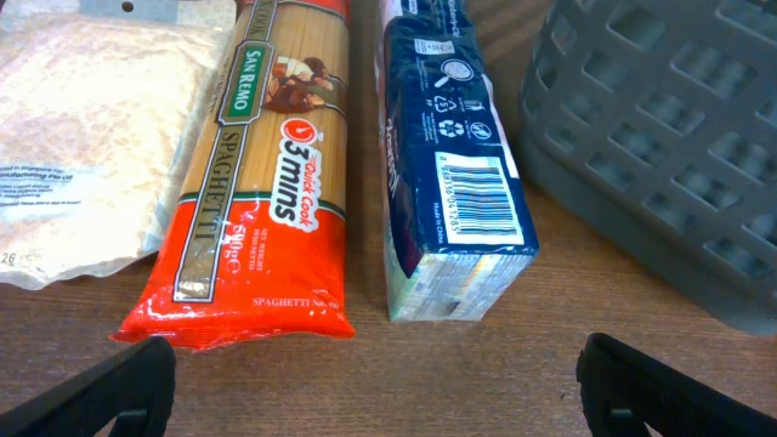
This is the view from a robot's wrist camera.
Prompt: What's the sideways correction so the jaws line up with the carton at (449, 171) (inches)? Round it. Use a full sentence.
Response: The side offset from the fingertips to the carton at (449, 171) works out to 1 in right.

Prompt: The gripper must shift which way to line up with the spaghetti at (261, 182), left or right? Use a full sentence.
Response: Relative to my fingers, the spaghetti at (261, 182) is on my left.

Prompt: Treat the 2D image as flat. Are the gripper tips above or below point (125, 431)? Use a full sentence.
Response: The gripper tips appear above point (125, 431) in the 2D image.

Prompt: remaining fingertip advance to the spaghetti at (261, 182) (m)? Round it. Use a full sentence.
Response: Along the gripper's pointing direction, the spaghetti at (261, 182) lies ahead of the fingertips by 0.12 m.

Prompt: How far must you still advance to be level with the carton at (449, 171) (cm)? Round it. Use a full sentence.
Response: The remaining forward travel before the fingers are even with the carton at (449, 171) is 9 cm.

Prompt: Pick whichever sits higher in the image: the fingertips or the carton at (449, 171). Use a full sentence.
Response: In the image, the carton at (449, 171) appears higher than the fingertips.

